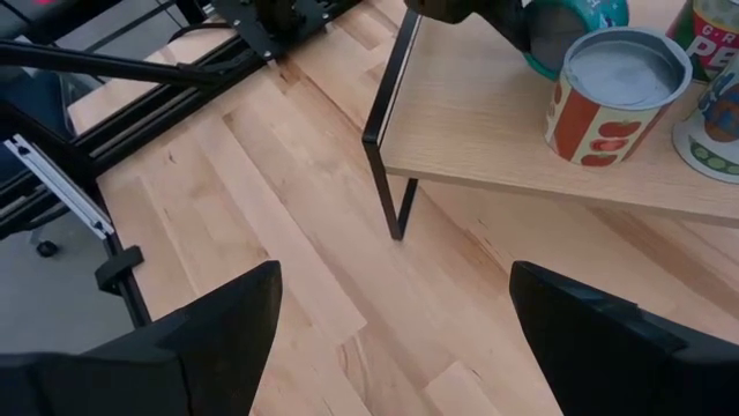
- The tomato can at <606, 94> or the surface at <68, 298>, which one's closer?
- The tomato can at <606, 94>
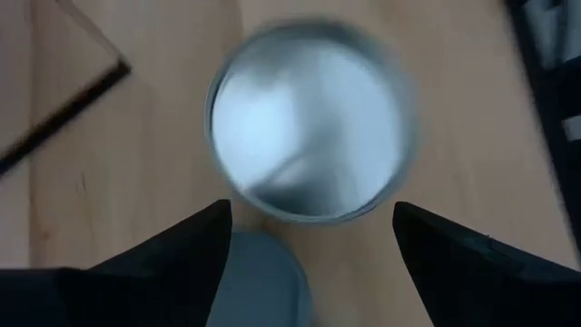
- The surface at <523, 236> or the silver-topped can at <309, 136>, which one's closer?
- The silver-topped can at <309, 136>
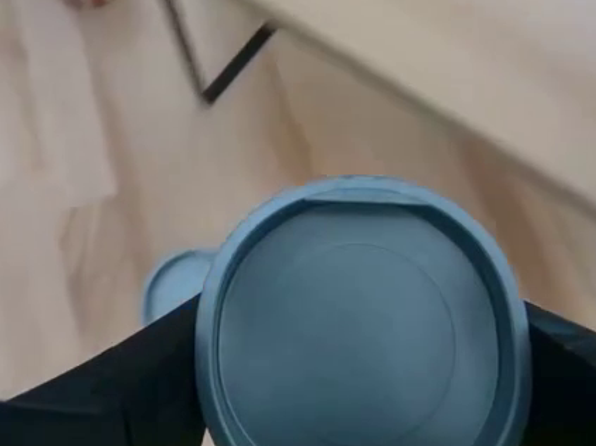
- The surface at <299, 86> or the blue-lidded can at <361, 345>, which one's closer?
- The blue-lidded can at <361, 345>
